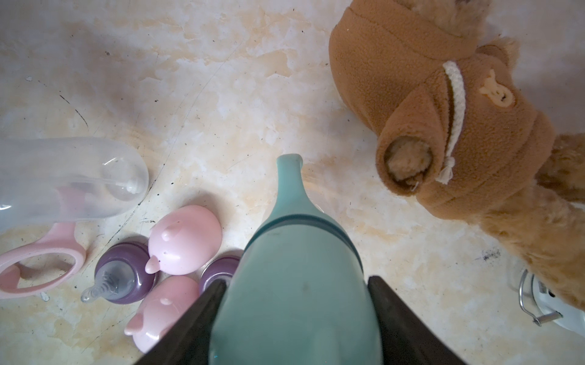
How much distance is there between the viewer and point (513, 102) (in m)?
0.158

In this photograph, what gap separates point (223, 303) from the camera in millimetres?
78

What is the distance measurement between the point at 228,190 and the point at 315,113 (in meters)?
0.134

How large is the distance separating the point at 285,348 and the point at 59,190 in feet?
0.666

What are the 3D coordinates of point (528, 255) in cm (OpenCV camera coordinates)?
(18.2, 5.6, 15.9)

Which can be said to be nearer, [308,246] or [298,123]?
[308,246]

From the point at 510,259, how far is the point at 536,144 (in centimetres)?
17.4

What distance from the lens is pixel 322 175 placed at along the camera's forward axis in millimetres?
245

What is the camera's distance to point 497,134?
0.473 feet

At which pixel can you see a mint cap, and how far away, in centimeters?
(297, 284), 7.2 centimeters

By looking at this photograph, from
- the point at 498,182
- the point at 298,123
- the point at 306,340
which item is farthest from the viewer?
the point at 298,123

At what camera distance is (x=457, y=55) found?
0.479 ft

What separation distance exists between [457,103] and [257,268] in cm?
16.6

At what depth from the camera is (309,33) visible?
9.39 inches

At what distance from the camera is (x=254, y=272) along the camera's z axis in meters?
0.079

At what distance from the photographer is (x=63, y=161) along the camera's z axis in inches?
6.32

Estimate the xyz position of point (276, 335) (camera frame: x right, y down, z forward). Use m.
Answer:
(-0.005, 0.044, 0.062)

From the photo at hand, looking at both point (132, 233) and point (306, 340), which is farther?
point (132, 233)
